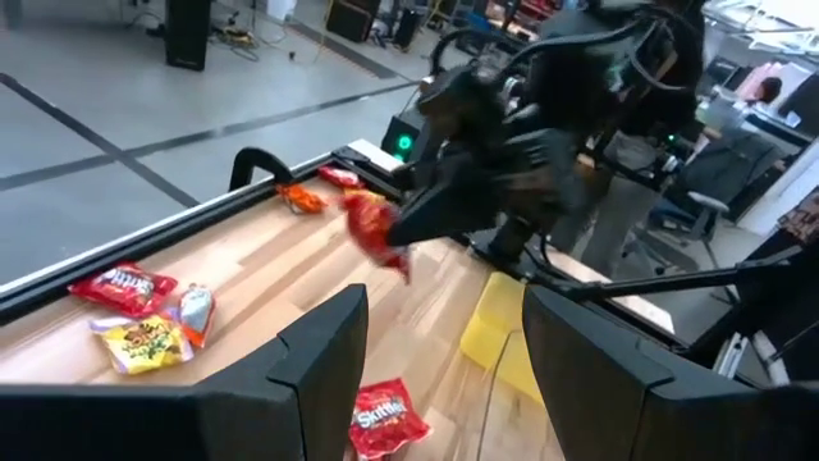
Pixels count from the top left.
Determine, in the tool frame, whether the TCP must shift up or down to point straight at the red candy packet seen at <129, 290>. down
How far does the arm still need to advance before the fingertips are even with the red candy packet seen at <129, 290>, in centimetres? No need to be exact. 27
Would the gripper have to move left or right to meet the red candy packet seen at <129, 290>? left
